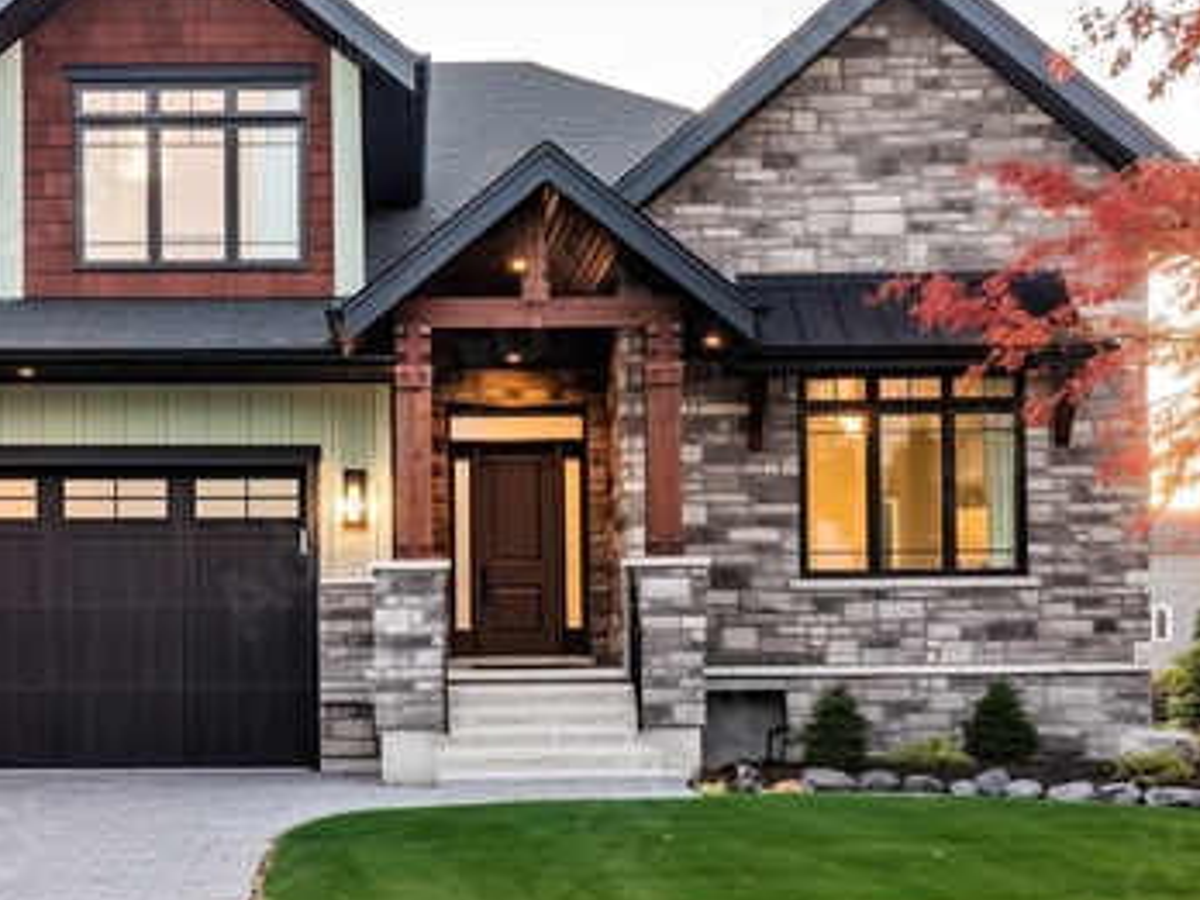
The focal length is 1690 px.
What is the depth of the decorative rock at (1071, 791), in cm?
1172.7
